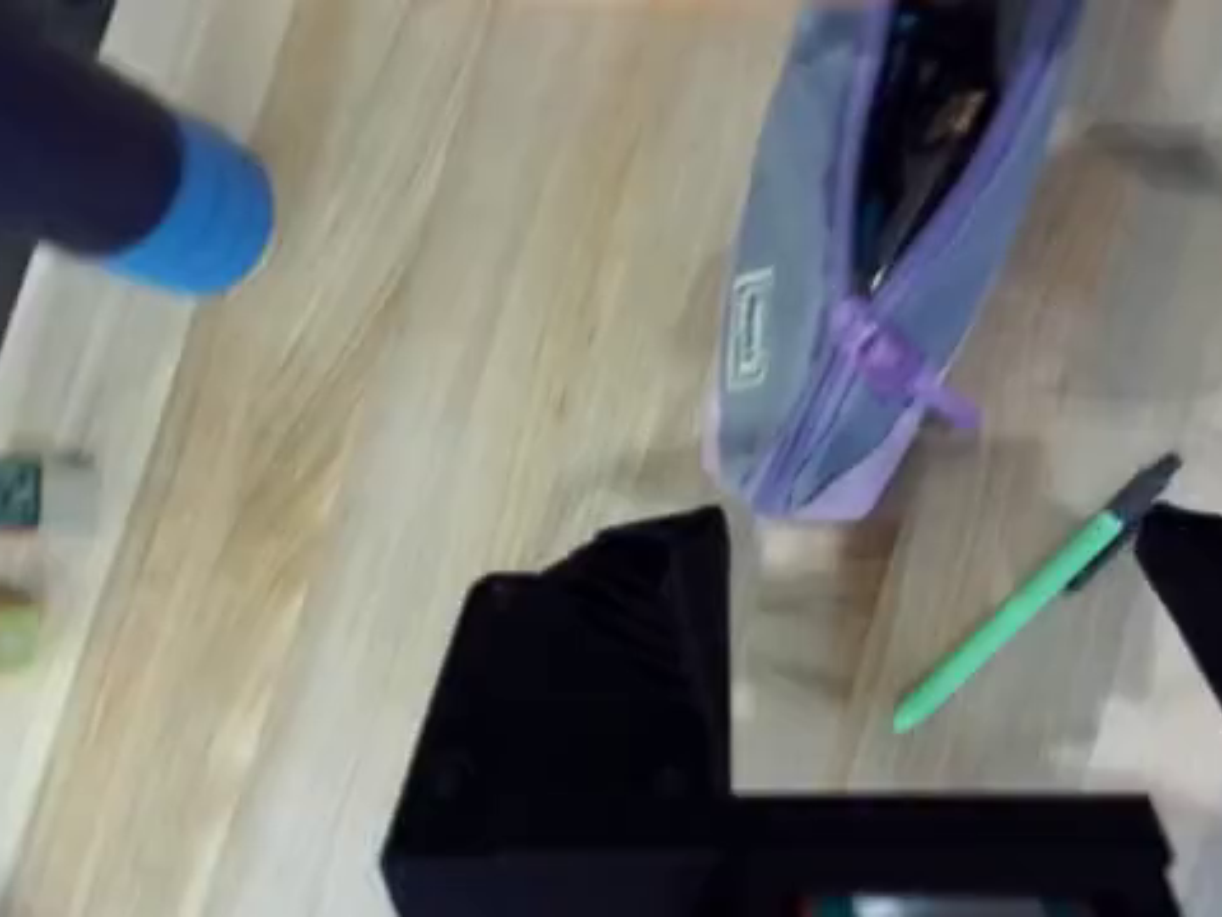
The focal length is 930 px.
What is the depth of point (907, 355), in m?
0.28
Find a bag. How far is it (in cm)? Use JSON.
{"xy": [910, 118], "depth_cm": 34.0}
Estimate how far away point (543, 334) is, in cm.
38.8
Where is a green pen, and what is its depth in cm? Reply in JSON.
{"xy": [1101, 536], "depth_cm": 34.4}
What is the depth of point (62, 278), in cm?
41.9
